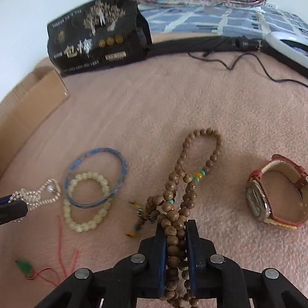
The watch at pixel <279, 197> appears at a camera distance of 118 millimeters.
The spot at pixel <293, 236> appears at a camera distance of 97 millimeters.
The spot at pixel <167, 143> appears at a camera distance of 176 millimeters.
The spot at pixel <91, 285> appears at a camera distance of 57 millimeters.
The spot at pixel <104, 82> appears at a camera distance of 287 millimeters.
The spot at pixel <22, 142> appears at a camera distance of 250 millimeters.
